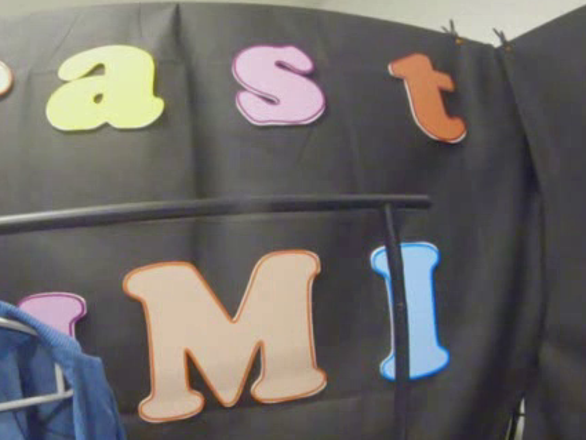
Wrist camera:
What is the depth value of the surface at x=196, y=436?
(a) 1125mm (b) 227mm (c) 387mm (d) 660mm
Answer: (d) 660mm
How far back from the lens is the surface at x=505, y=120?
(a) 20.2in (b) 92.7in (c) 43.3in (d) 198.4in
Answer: (c) 43.3in
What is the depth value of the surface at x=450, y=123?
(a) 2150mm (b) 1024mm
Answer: (b) 1024mm
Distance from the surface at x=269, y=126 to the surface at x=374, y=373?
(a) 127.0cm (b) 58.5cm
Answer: (b) 58.5cm
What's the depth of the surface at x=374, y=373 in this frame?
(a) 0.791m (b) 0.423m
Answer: (a) 0.791m
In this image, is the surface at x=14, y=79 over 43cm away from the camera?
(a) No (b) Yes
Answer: (b) Yes
